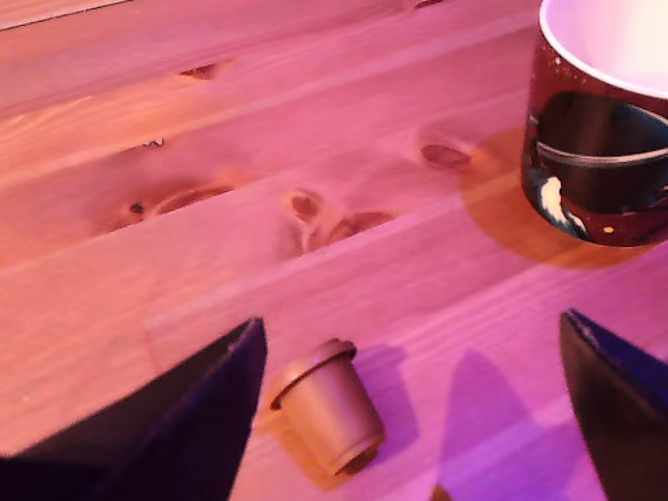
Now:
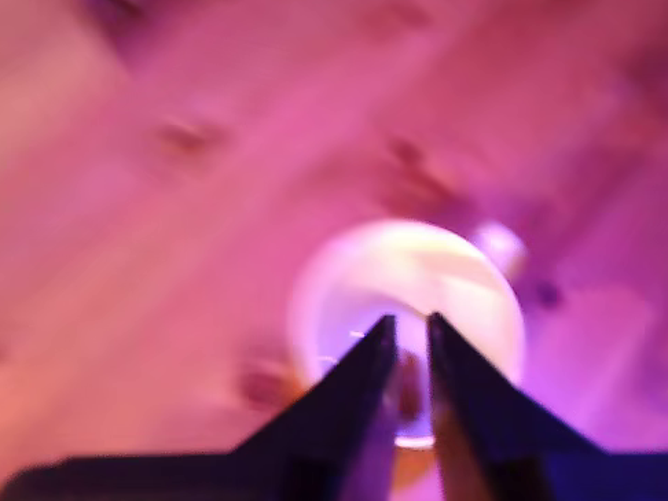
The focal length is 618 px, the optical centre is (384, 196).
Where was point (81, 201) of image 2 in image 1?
[323, 6]
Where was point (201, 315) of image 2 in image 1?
[405, 98]
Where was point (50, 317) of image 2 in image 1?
[272, 69]
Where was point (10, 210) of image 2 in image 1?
[263, 0]
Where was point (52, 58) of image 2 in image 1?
out of view
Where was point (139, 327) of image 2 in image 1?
[347, 92]
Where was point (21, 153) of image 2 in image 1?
out of view
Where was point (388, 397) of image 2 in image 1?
on the gripper
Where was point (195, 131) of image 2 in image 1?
out of view
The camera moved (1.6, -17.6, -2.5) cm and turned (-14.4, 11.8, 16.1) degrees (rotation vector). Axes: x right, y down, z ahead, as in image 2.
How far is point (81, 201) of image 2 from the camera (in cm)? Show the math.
Match in image 1: (323, 6)
Lens distortion: small
Without the rotation = (323, 6) rotated by (14.4, -11.8, -16.1) degrees = (90, -148)
Parallax in y = -148 − 201 = -349 px
Pixels from centre = -148 − 196 = -344 px
Depth = (focal length × move down − pixels from centre × move ahead) / parallax = (618 × (-17.6) − (-344) × (-2.5)) / (-349) = (-10876.8 − 860) / (-349) = -11736.8 / (-349) = 33.6 cm
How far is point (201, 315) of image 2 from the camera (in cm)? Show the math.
Match in image 1: (405, 98)
Lens distortion: small
Without the rotation = (405, 98) rotated by (14.4, -11.8, -16.1) degrees = (220, -57)
Parallax in y = -57 − 315 = -372 px
Pixels from centre = -57 − 196 = -253 px
Depth = (focal length × move down − pixels from centre × move ahead) / parallax = (618 × (-17.6) − (-253) × (-2.5)) / (-372) = (-10876.8 − 632.5) / (-372) = -11509.3 / (-372) = 30.9 cm
